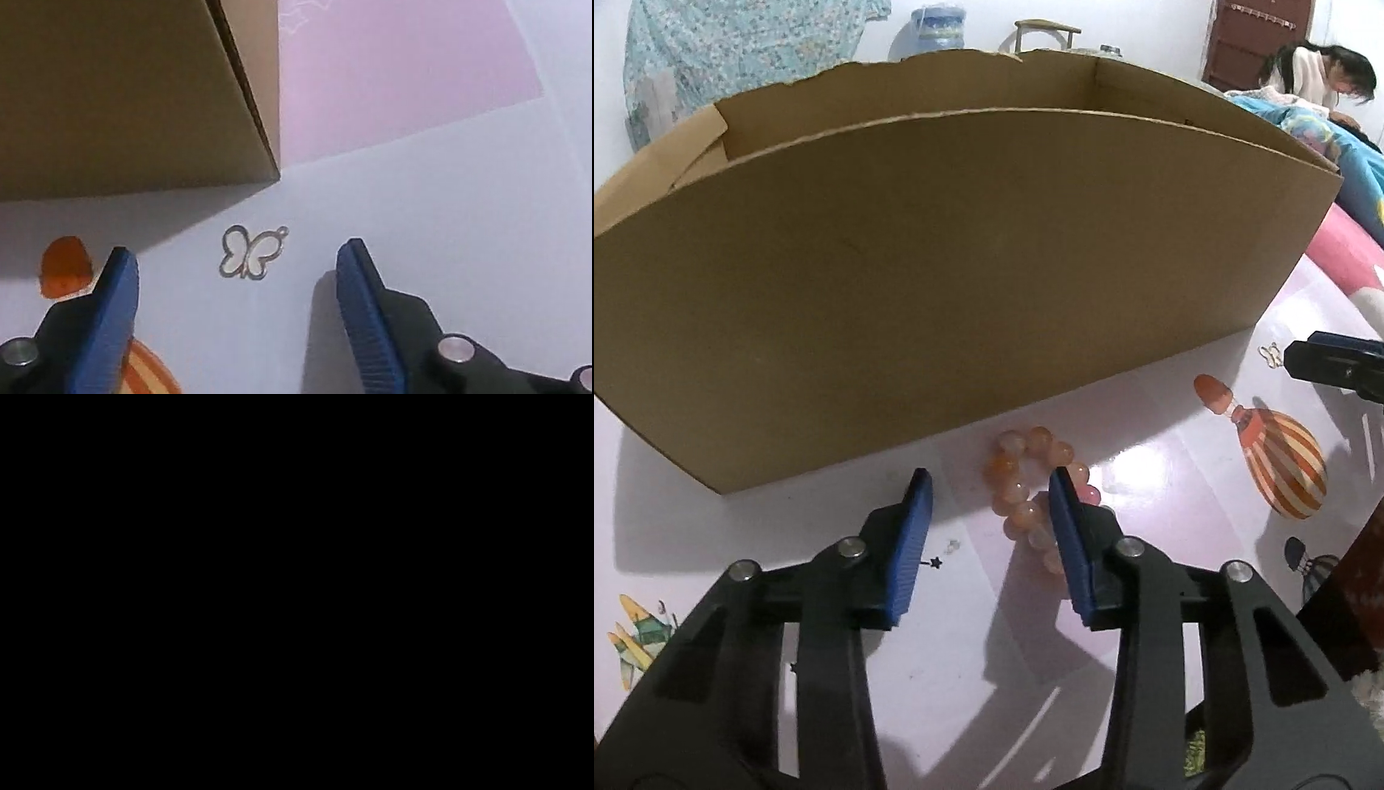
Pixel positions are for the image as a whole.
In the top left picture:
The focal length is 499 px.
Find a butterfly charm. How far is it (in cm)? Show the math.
Pixel: (252, 250)
Edge pixels: (222, 252), (280, 253)
Apparent size = sqrt((280 - 222)^2 + (253 - 252)^2) = 58 px
Physical size: about 1.7 cm
Depth = focal length * physical size / apparent size = 499 * 1.7 / 58 = 14.6 cm
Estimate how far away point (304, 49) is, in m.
0.17
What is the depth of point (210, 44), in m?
0.10
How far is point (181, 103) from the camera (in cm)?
11.9
